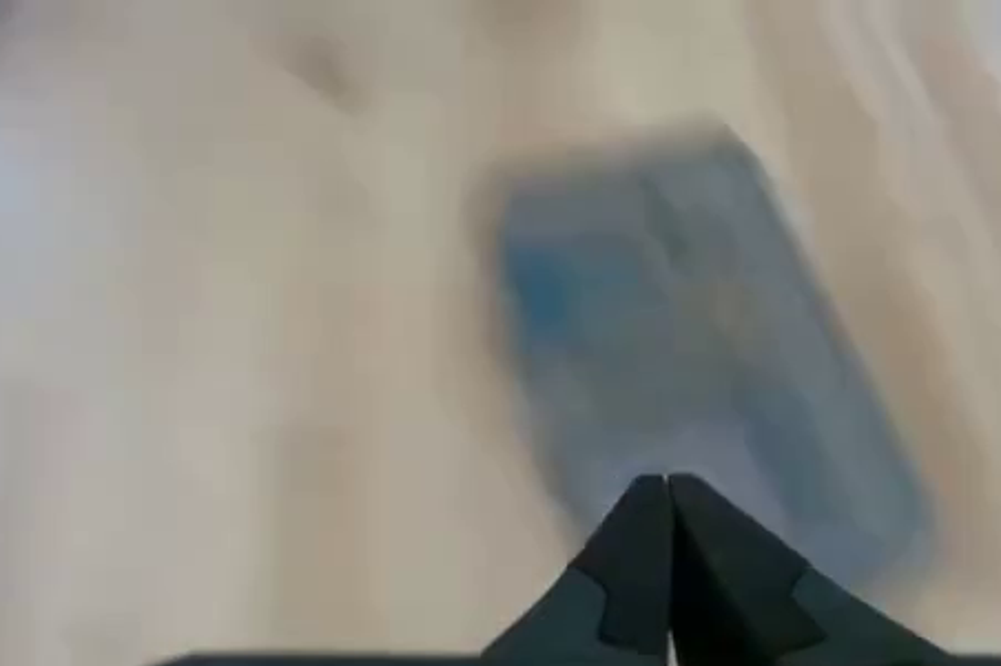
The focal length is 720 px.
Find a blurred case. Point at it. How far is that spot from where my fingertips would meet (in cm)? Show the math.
Where the fingertips would meet: pixel (670, 516), depth ≈ 10.9 cm
Blurred case: pixel (694, 333), depth ≈ 33.9 cm
Forward = object depth - fingertip depth = 33.9 - 10.9 = 23.0 cm
Right of the fingertips ≈ 3.4 cm
Down from the fingertips ≈ -4.8 cm
Distance = √(forward² + right² + down²) = √(23.0² + 3.4² + (-4.8)²) = 23.7 cm
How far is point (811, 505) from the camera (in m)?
0.310
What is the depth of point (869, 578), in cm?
30.2
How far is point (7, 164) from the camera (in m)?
0.362
